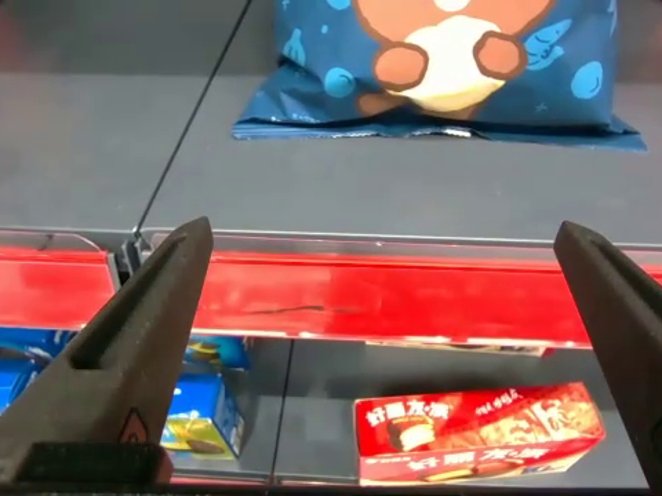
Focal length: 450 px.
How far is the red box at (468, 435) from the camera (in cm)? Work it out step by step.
Actual span: about 24.6 cm
Opposite edges: (358, 444), (601, 425)
Span in pixels = sqrt((601 - 358)^2 + (444 - 425)^2) = 244 px
Depth = focal length * actual span / span in pixels = 450 * 24.6 / 244 = 45.4 cm
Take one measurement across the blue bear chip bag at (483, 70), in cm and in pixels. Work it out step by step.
Actual span: about 16.7 cm
Opposite edges: (280, 65), (614, 74)
Span in pixels = sqrt((614 - 280)^2 + (74 - 65)^2) = 334 px
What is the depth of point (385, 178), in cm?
22.4
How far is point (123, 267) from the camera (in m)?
0.207
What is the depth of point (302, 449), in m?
0.530
